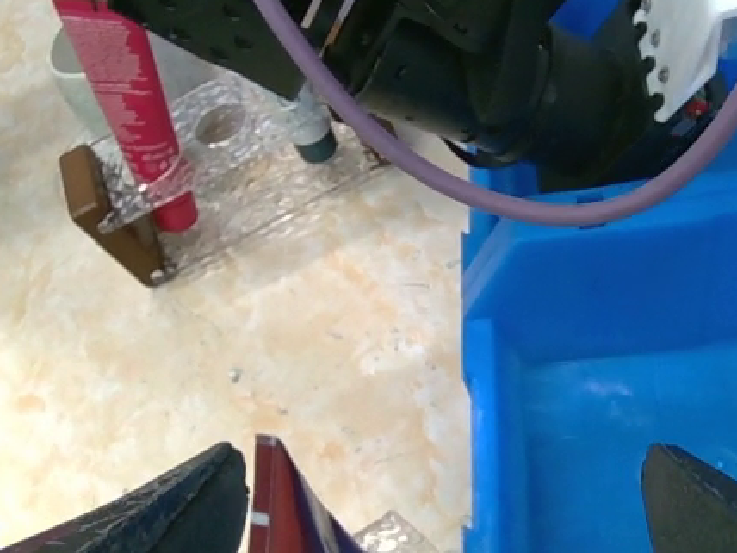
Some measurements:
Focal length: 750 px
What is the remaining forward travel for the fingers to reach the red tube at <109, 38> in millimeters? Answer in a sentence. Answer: Ignoring sideways offset, the red tube at <109, 38> is ahead of the fingertips along the gripper's axis by 285 mm.
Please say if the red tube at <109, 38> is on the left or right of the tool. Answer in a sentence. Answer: With the gripper as reference, the red tube at <109, 38> sits to the left.
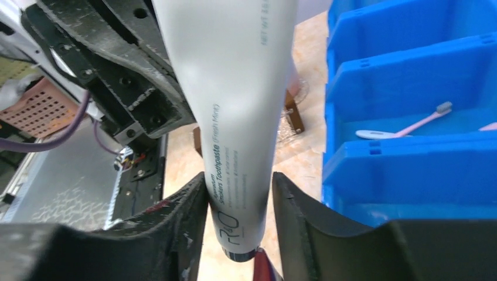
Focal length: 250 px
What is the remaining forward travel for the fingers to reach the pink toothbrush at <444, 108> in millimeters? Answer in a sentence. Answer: Ignoring sideways offset, the pink toothbrush at <444, 108> is ahead of the fingertips along the gripper's axis by 190 mm.
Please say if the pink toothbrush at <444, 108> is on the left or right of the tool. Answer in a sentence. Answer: With the gripper as reference, the pink toothbrush at <444, 108> sits to the right.
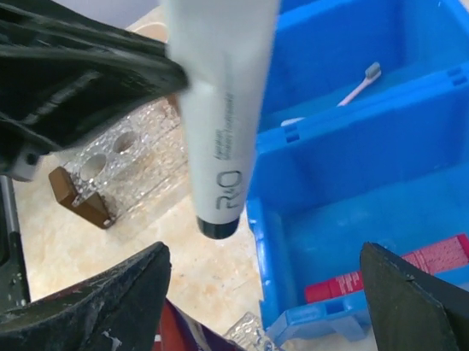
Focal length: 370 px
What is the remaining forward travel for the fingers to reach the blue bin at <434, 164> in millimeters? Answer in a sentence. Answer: Ignoring sideways offset, the blue bin at <434, 164> is ahead of the fingertips along the gripper's axis by 176 mm.
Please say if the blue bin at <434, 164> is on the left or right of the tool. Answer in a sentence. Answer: With the gripper as reference, the blue bin at <434, 164> sits to the right.
